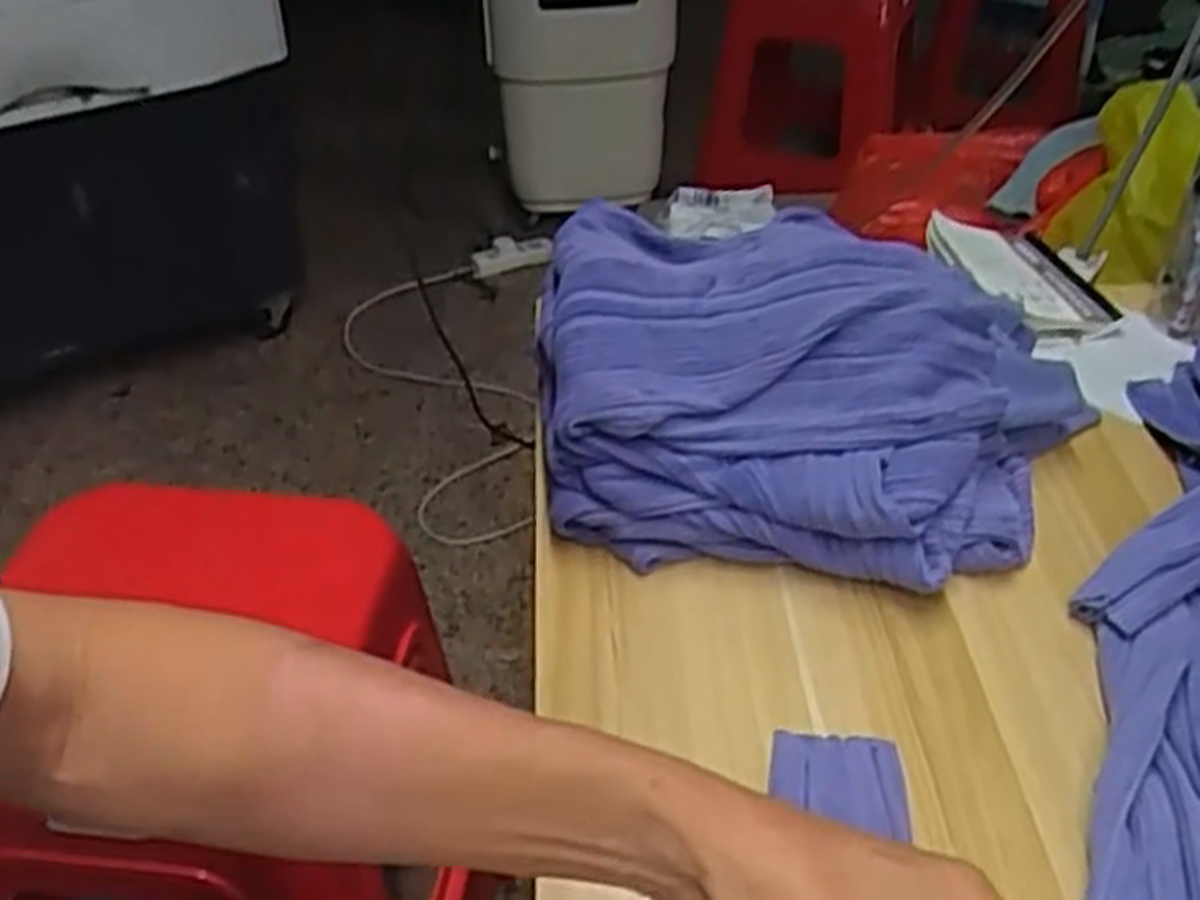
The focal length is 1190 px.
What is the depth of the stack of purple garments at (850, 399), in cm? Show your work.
Edge pixels: (540, 378), (1097, 420)
Actual size ≈ 34.3 cm
Apparent size = √((1097 − 540)² + (420 − 378)²) = 559 px
Depth = focal length × actual size / apparent size = 1190 × 34.3 / 559 = 73.0 cm
